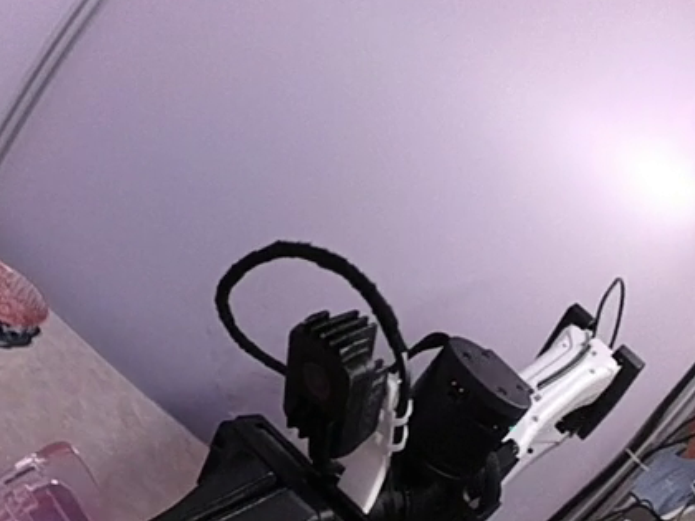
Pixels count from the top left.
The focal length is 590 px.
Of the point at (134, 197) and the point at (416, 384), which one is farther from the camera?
The point at (134, 197)
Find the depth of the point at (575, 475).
76.0 centimetres
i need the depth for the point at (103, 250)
79.5 centimetres
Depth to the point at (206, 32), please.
75.5 centimetres
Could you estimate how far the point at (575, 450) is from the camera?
75.7 centimetres
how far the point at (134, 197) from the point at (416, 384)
59.7 centimetres
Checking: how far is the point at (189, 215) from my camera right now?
77.9 centimetres
